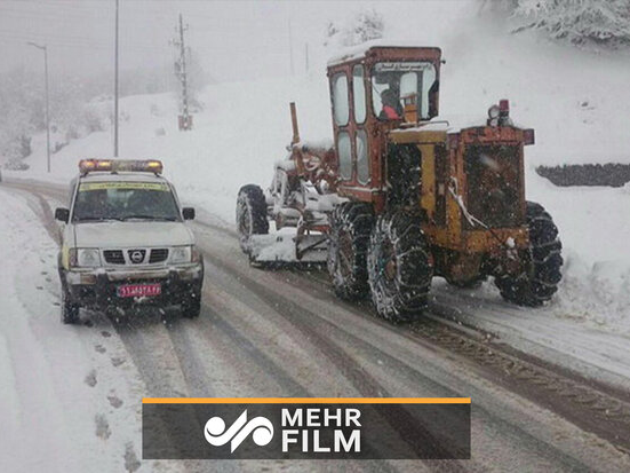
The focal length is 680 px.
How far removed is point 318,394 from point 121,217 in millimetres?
4174

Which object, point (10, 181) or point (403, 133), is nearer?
point (403, 133)

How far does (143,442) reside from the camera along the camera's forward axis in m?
4.83

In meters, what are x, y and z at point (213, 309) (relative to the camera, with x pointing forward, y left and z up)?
(8.73, 1.31, -0.94)

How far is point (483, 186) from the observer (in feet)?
25.0

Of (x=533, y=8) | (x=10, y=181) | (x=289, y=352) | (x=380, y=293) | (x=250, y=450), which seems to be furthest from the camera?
(x=10, y=181)

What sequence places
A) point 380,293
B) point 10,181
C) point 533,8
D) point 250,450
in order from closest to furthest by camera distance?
1. point 250,450
2. point 380,293
3. point 533,8
4. point 10,181

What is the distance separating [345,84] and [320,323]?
355cm

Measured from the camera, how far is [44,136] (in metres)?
76.0

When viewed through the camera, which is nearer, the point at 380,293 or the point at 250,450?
the point at 250,450

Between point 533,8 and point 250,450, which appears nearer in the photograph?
point 250,450

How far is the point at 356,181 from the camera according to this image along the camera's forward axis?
9703 millimetres

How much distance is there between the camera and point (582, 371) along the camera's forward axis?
6.26 metres

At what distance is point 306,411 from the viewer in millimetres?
5461

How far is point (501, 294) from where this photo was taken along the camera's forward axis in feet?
29.7

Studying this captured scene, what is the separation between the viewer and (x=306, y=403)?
5586 millimetres

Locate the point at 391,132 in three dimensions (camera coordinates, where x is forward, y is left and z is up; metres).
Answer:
(8.62, -0.97, 1.32)

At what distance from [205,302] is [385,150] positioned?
315 centimetres

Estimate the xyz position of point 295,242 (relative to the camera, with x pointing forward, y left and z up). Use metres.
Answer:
(11.13, 0.32, -0.09)

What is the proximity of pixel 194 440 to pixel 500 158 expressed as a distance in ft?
15.2

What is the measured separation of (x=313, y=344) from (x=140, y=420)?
8.04ft

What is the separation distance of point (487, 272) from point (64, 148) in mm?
59088

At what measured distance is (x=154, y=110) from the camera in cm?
6531
